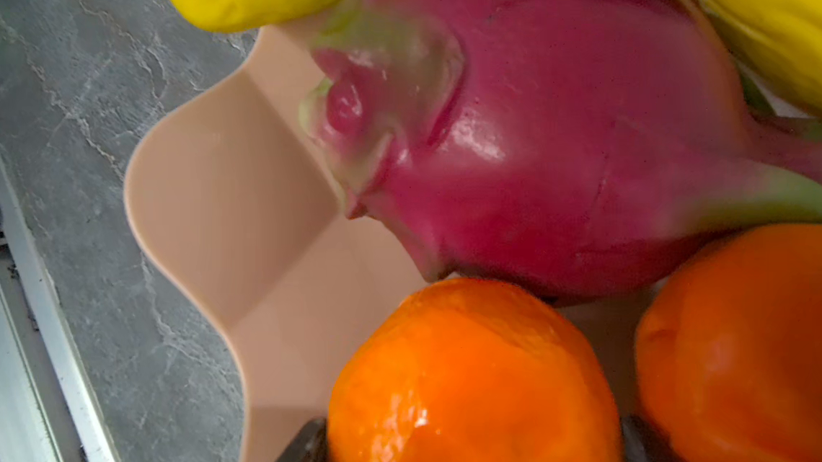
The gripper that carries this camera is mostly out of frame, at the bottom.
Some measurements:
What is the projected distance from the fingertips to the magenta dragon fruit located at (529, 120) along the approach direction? 2.5 centimetres.
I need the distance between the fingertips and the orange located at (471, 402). 2.0 centimetres.
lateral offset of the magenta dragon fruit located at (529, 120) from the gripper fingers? 1.1 centimetres right.
